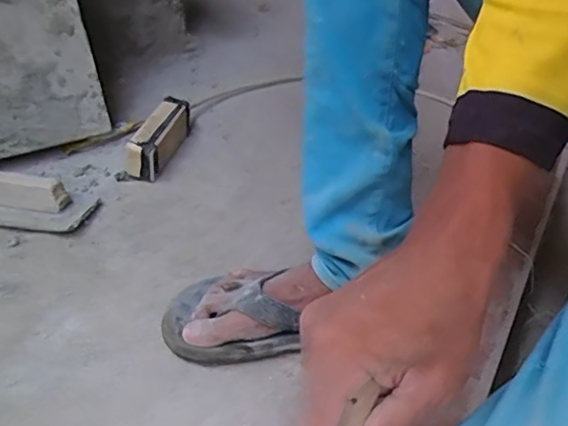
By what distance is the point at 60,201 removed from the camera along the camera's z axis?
2.275 ft

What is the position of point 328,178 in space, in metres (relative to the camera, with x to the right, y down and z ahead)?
(0.040, -0.031, 0.514)

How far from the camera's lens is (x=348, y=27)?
476 mm

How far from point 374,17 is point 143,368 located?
0.387m

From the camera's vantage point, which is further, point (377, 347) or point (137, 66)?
point (137, 66)

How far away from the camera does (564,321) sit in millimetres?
287

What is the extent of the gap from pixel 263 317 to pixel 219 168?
34.5cm

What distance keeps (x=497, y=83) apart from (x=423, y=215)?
0.079 metres

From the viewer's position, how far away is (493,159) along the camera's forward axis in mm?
296

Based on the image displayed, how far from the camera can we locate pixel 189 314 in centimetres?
59.1

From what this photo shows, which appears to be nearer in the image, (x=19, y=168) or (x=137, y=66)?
(x=19, y=168)

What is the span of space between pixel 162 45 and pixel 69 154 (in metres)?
0.371

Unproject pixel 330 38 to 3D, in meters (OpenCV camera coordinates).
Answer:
(0.039, -0.148, 0.486)

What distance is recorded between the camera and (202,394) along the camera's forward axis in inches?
20.91

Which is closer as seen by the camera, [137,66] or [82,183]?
[82,183]

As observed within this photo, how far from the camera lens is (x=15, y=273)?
0.629 meters

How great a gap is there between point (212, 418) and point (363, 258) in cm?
20.2

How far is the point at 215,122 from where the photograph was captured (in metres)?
0.929

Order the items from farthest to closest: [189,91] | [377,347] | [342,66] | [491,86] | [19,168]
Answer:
[189,91]
[19,168]
[342,66]
[491,86]
[377,347]

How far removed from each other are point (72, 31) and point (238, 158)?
0.290 m

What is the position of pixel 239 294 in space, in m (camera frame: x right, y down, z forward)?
(-0.045, 0.082, 0.565)

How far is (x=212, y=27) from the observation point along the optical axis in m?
1.237

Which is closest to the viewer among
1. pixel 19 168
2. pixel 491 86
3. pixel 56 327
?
pixel 491 86
